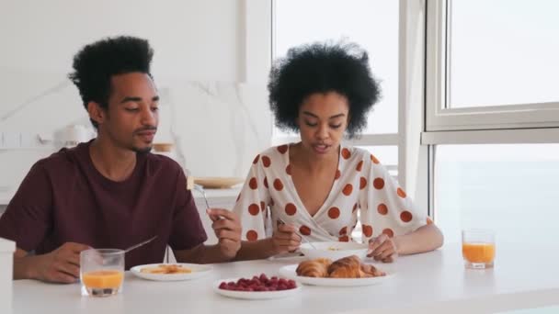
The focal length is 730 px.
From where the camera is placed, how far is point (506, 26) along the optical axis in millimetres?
2945

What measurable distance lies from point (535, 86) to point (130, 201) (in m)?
1.67

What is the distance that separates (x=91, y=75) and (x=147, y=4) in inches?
79.2

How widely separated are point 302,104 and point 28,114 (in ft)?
6.17

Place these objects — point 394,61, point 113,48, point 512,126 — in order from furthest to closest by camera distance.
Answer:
point 394,61 → point 512,126 → point 113,48

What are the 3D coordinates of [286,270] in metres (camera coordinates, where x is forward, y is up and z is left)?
(1.70, -0.26, -0.02)

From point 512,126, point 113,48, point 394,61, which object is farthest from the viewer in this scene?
point 394,61

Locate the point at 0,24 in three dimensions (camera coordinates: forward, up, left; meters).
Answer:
(3.61, 0.66, 1.38)

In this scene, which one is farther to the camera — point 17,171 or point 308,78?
point 17,171

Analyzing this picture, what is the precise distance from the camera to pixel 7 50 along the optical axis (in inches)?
143

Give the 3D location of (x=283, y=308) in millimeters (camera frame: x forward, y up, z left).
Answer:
(1358, -281, -8)

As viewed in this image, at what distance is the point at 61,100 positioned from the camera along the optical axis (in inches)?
146

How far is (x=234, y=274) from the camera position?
68.8 inches

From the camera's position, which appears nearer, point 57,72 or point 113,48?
point 113,48

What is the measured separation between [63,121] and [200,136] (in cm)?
79

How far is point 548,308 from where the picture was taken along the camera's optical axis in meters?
2.44

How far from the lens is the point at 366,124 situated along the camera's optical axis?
2.53 metres

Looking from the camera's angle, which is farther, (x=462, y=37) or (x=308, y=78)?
(x=462, y=37)

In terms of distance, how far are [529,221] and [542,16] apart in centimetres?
80

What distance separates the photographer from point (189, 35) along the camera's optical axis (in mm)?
4199

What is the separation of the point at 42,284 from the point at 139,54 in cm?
80

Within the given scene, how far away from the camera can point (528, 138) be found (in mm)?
2842

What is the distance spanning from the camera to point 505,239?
2998 millimetres
